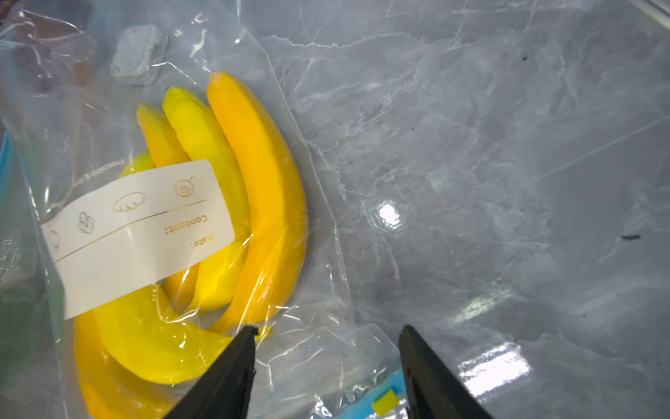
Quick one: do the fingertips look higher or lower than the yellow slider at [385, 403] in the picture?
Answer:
higher
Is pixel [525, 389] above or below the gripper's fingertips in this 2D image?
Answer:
below
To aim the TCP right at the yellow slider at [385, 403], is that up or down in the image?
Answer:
down
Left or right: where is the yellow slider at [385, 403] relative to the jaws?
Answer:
right
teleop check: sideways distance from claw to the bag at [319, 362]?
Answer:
left: 6 millimeters
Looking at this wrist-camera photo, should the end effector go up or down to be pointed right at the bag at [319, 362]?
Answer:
down
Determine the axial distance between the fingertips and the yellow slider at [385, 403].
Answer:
about 10 millimeters
